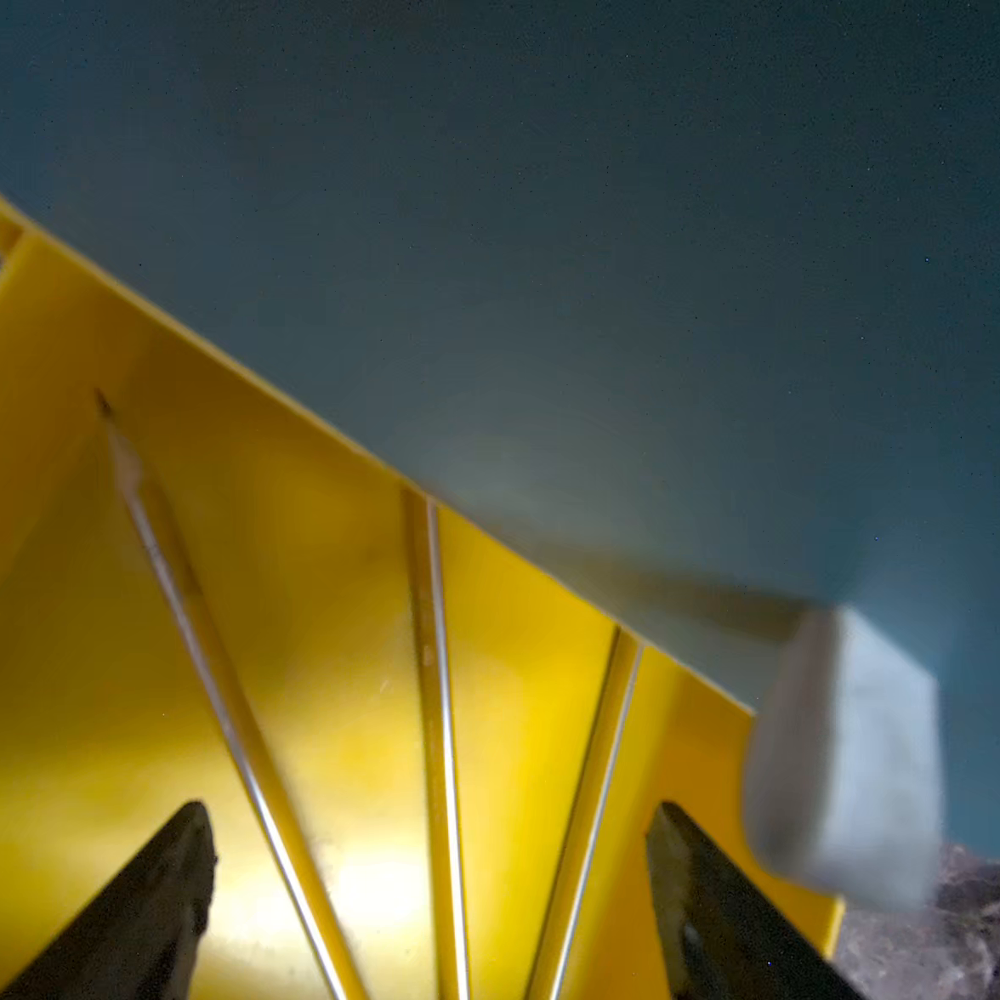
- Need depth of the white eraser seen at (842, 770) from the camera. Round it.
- ~0.05 metres
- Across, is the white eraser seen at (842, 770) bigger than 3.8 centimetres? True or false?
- false
